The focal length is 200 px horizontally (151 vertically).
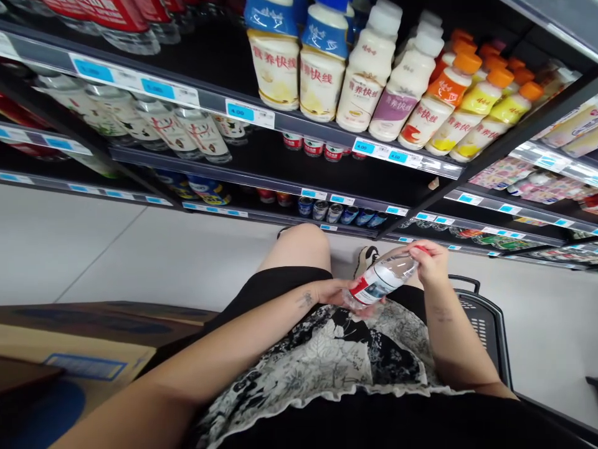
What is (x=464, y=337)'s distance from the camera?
242mm

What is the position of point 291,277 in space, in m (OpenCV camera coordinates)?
(-0.012, 0.150, 0.468)

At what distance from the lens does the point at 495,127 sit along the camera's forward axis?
26.6 cm

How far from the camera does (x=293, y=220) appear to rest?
1091 millimetres

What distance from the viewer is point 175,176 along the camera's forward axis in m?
0.894

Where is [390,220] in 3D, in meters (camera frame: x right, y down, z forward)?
(0.398, -0.025, 0.833)

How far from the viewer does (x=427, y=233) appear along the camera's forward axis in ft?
3.176

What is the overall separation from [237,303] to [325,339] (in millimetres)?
219

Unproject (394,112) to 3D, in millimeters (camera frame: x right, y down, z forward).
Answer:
(160, -268, 318)

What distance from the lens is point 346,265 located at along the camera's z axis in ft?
3.206

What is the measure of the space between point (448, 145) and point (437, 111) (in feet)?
0.343

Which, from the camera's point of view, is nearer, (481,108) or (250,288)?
(481,108)

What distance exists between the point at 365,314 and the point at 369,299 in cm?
5.2

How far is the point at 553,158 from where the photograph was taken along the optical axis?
250 mm

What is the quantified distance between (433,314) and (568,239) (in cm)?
112.4

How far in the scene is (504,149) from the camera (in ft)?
0.912

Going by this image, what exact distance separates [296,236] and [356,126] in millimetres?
344

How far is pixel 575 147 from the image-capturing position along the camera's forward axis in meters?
0.223

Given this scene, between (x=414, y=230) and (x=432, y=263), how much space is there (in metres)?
0.839

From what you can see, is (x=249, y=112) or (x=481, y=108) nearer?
(x=481, y=108)
